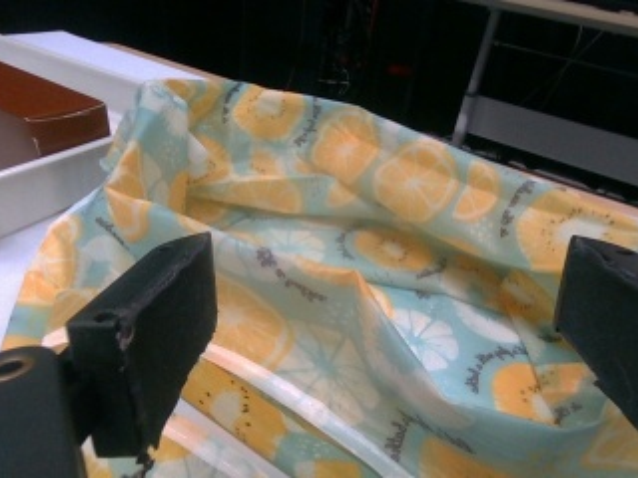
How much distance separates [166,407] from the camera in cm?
7.6

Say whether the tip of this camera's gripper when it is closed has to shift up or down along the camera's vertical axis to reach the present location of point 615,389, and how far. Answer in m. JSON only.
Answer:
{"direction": "down", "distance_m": 0.021}

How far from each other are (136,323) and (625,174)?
1829 mm

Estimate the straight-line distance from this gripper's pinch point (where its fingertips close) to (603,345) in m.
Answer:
0.05

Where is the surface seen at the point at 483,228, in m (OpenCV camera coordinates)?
(0.080, -0.005, 0.208)

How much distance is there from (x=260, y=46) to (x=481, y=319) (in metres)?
2.05

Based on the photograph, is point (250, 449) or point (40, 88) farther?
point (40, 88)

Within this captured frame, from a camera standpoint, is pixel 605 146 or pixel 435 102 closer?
pixel 605 146

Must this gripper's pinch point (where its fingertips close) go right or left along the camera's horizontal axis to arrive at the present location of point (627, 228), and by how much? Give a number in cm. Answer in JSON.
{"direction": "right", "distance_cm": 11.0}

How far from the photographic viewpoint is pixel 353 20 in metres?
1.93

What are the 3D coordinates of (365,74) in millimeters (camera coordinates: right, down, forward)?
(223, -774, 2027)

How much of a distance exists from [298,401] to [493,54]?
175.2cm

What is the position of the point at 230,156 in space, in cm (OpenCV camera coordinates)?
(-5.8, -5.4, 28.8)

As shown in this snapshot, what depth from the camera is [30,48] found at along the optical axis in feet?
1.35

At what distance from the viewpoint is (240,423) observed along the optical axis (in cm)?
15.0

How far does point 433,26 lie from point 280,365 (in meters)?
1.98

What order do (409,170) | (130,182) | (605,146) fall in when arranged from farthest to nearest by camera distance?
1. (605,146)
2. (409,170)
3. (130,182)

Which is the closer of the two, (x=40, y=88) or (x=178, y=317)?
(x=178, y=317)

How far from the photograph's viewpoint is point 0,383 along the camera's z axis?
0.190 ft

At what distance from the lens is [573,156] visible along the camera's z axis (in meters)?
1.54

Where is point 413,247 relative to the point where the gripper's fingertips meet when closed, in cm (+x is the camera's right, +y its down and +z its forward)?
(4.3, -0.1, 14.9)

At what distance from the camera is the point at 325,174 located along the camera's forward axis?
277mm

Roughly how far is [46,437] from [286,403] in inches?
4.36

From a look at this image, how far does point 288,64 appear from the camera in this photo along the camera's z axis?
199.4 cm

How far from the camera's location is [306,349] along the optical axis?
6.25 inches

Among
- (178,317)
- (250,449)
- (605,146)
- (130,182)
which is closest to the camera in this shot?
(178,317)

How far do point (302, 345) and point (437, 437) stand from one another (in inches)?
2.21
